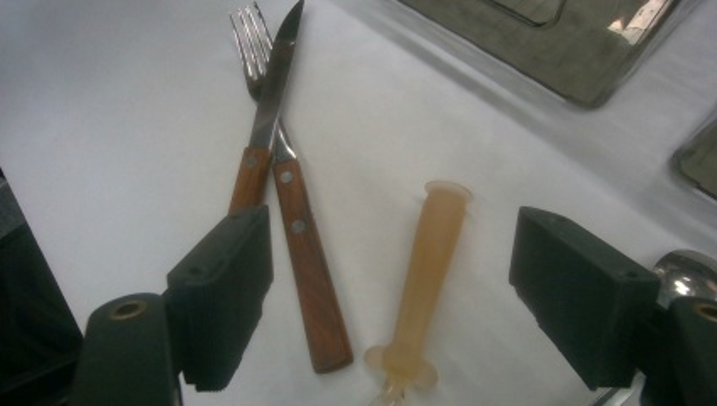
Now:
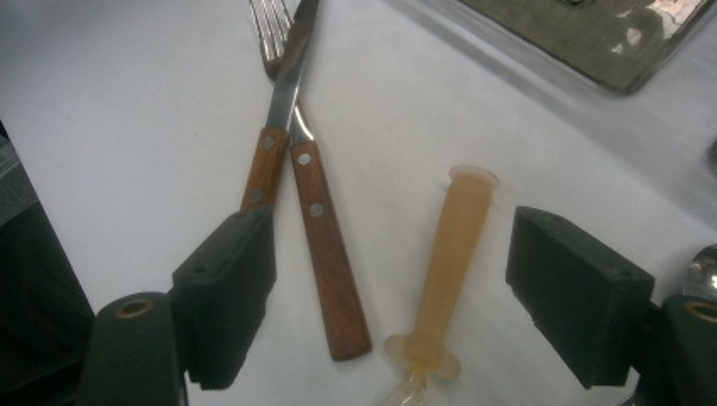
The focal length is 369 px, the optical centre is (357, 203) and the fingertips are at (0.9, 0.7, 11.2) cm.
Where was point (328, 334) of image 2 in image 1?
[311, 347]
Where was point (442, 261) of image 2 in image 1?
[418, 273]
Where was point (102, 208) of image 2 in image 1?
[89, 228]
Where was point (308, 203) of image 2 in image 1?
[290, 220]
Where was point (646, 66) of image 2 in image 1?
[608, 82]
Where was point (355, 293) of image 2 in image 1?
[337, 307]
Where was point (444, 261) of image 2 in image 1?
[421, 274]
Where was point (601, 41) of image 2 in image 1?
[566, 59]
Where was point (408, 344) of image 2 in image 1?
[387, 354]
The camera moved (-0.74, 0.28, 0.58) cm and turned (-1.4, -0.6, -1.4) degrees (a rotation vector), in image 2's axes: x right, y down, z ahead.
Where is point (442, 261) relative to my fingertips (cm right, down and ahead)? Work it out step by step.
Match in image 1: (418, 273)
Lens distortion: small
Corrected for the turn = (418, 273) rotated by (1.4, 0.6, 1.4) degrees = (420, 265)
Disparity in x = 420 − 442 = -22 px
Pixels from centre = 420 − 357 = 63 px
Depth = (focal length × move right − pixels from centre × move ahead) / disparity = (369 × (-0.74) − 63 × 0.58) / (-22) = (-273.06 − 36.54) / (-22) = -309.6 / (-22) = 14.1 cm
Right of the camera = (x − centre x) × depth / focal length = (442 − 357) × 14.1 / 369 = 3.2 cm
Down from the camera = (y − centre y) × depth / focal length = (261 − 203) × 14.1 / 369 = 2.2 cm
From the fingertips = (right, down, depth) − fingertips = (3.2, 2.2, 14.1) − (0.9, 0.7, 11.2) = (2.3, 1.5, 2.9) cm
Would closing now pinch that exact spot? no
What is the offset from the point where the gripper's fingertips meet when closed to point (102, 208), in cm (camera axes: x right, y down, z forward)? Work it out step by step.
Match in image 1: (89, 228)
Lens distortion: small
Corrected for the turn = (89, 228) rotated by (1.4, 0.6, 1.4) degrees = (95, 212)
Disparity in x = 95 − 102 = -7 px, too small to triangulate
Depth ≈ 19.2 cm
Right of the camera ≈ -13.5 cm
Down from the camera ≈ 0.3 cm
From the fingertips = (right, down, depth) − fingertips = (-13.5, 0.3, 19.2) − (0.9, 0.7, 11.2) = (-14.4, -0.4, 8.0) cm
Would closing now pinch that exact spot? no
